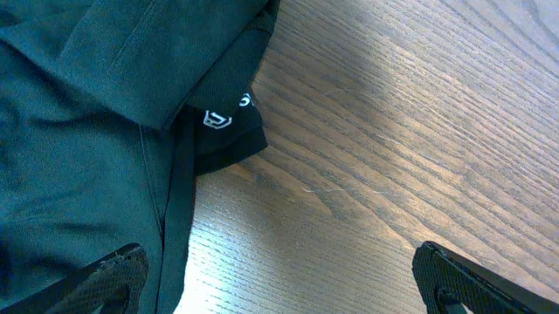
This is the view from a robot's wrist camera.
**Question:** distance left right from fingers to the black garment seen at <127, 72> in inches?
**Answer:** left: 3 inches

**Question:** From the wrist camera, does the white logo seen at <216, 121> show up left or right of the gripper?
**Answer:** left

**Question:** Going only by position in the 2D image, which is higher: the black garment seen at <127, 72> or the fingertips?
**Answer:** the black garment seen at <127, 72>

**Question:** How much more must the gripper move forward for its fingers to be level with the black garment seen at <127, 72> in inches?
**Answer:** approx. 3 inches

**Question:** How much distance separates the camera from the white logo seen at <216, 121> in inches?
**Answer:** approx. 7 inches

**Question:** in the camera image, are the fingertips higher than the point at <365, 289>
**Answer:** yes

